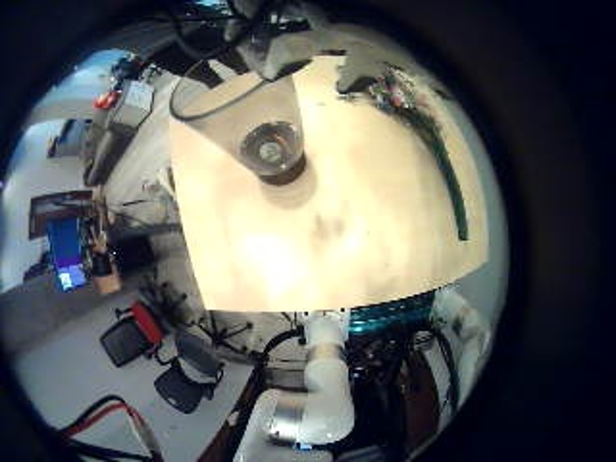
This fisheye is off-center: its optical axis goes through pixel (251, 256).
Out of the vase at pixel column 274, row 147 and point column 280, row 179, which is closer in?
The vase at pixel column 274, row 147

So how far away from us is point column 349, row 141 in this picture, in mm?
218 mm

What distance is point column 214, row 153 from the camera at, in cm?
33.6 cm

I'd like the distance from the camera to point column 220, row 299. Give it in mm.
439 mm

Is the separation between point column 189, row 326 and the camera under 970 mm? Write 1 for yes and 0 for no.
0

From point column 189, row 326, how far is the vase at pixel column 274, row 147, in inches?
82.3 in

